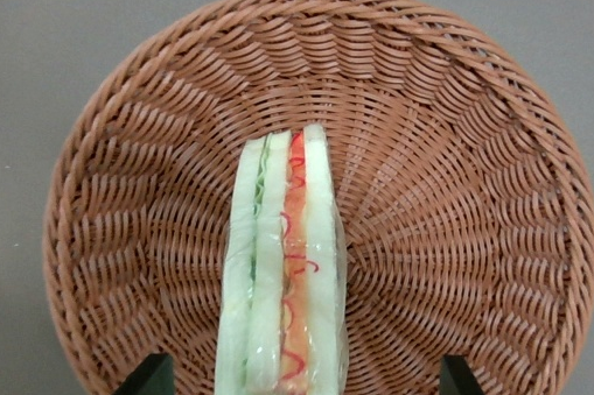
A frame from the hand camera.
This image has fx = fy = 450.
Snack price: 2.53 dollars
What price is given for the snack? The snack's price is 2.53 dollars.
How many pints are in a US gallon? 8 pints
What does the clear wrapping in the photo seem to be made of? It seems to be made of thin, see-through plastic.
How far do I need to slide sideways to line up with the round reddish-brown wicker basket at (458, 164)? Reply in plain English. That's 8.1cm right.
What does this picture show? A wrapped sandwich, or a toy one, lies in a round woven basket on a grey surface, with dark gripper tips at the bottom edge.
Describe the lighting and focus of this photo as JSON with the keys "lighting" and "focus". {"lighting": "fairly even and soft", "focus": "mostly clear, slightly soft"}
